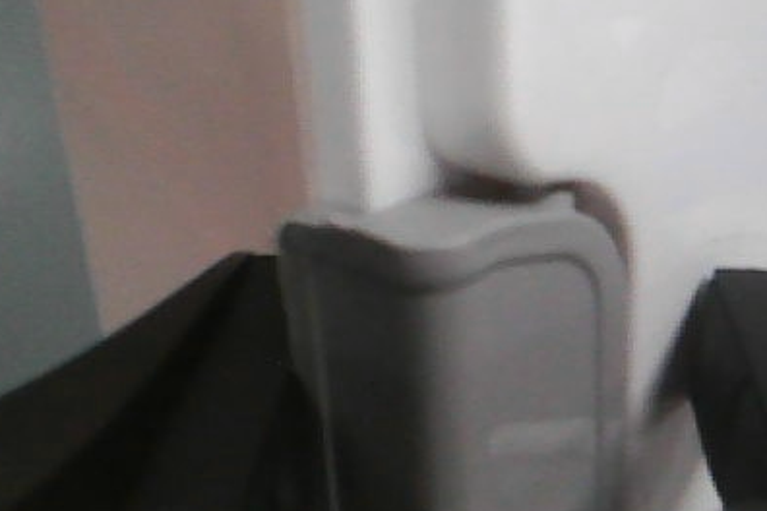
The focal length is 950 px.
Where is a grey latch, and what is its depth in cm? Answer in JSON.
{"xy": [458, 324], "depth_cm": 8.4}
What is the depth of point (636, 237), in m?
0.106
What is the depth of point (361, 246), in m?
0.082
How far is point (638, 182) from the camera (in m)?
0.105
